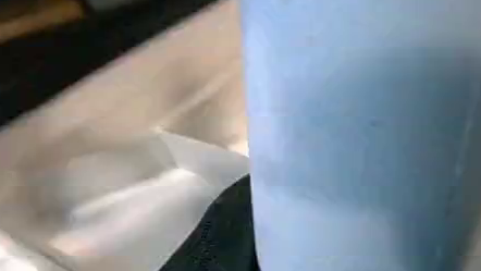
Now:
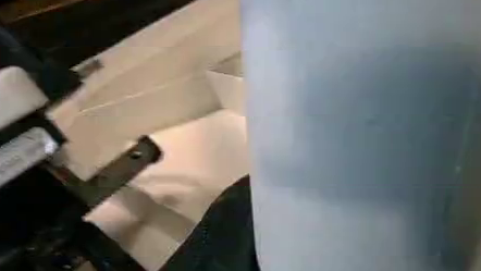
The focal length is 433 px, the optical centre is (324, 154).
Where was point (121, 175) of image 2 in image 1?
moved
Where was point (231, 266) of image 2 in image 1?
on the gripper
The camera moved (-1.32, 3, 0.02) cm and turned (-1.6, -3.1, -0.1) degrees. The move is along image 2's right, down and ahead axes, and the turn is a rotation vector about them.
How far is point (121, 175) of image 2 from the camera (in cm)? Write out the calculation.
In image 1: it moved, so can't triangulate
Depth by eye: about 20.3 cm
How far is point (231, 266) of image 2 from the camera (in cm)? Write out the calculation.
In image 1: it moves with the camera, so can't triangulate
Depth by eye: about 6.9 cm
